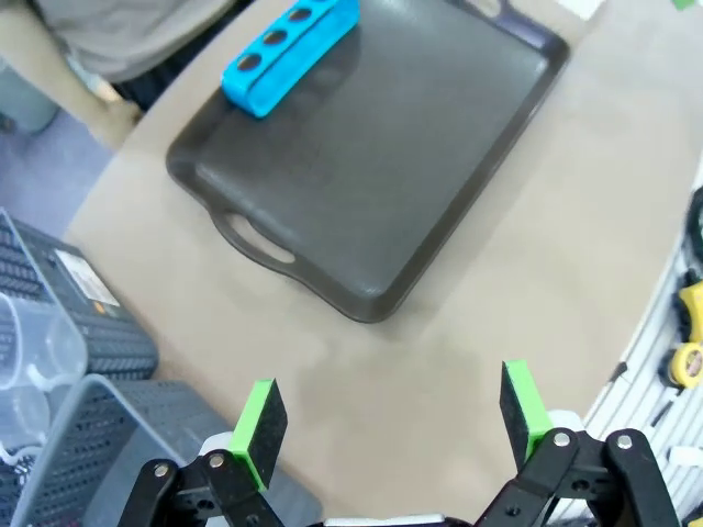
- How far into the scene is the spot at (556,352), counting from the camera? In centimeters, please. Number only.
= 34.1
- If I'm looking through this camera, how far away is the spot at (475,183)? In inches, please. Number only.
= 13.7
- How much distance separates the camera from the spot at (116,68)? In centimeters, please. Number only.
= 44.8
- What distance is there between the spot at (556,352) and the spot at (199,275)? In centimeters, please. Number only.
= 35.9
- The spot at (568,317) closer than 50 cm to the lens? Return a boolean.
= true
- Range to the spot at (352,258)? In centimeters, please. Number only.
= 36.7
